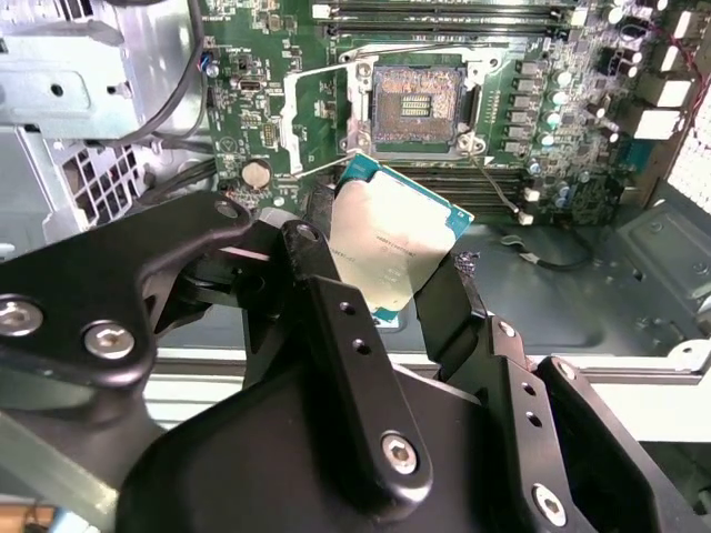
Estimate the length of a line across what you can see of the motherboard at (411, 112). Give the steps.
True size ≈ 30.5 cm
Edge pixels: (209, 112), (684, 112)
Size in the image = 684 - 209 = 475 px
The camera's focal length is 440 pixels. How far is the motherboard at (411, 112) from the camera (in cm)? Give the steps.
Depth = focal length · true size / size in the image = 440 · 30.5 / 475 = 28.3 cm
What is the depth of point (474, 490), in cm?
7.1
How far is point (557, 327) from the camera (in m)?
0.259
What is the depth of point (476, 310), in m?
0.127
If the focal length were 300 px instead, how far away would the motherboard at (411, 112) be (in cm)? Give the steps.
Depth = focal length · true size / size in the image = 300 · 30.5 / 475 = 19.3 cm
